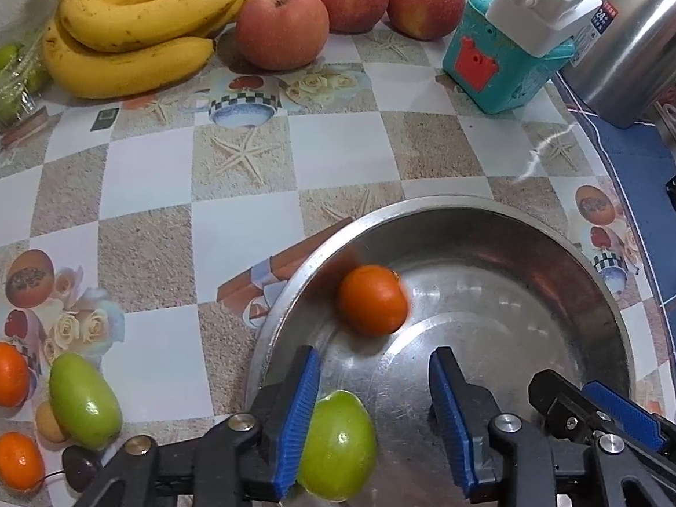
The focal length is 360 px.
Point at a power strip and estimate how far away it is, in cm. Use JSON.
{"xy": [539, 18], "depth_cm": 16.2}
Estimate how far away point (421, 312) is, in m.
0.20
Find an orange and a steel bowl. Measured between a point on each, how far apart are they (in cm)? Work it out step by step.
Orange: pixel (372, 300), depth ~ 16.8 cm
Steel bowl: pixel (567, 271), depth ~ 20.2 cm
Difference in the image plane ~ 12.5 cm
Depth difference = 20.2 - 16.8 = 3.4 cm
Straight-line distance = sqrt(difference in the image plane**2 + depth difference**2) = sqrt(12.5**2 + 3.4**2) = 13.0 cm
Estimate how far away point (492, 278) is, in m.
0.21
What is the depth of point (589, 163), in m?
0.28
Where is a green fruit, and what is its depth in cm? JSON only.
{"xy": [337, 445], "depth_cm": 13.8}
